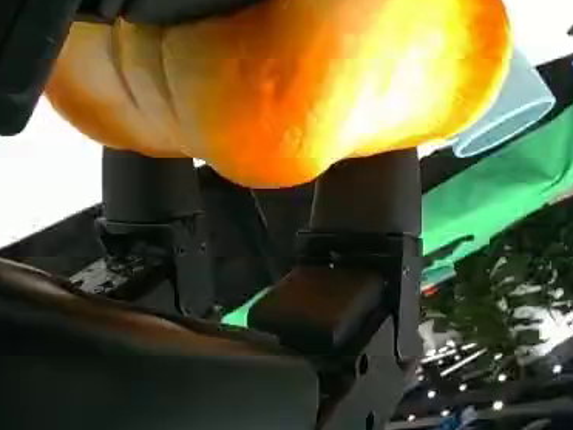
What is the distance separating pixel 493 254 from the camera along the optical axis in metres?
3.746

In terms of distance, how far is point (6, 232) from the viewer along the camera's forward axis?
0.456 meters

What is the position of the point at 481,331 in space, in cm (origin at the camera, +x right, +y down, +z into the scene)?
(125.2, 75.2, 381.8)

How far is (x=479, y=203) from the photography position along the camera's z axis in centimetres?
94.7

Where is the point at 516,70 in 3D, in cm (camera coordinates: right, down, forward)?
(15.6, -9.8, 40.0)

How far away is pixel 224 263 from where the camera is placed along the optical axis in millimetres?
811

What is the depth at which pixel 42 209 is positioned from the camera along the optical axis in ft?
1.458

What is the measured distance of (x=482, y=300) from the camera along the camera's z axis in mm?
3801

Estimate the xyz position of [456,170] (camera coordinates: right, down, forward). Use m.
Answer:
(0.271, -0.070, 0.951)

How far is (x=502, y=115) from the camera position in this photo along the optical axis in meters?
0.389

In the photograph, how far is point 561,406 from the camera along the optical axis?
162.57 inches

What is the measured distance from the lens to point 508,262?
3700 mm
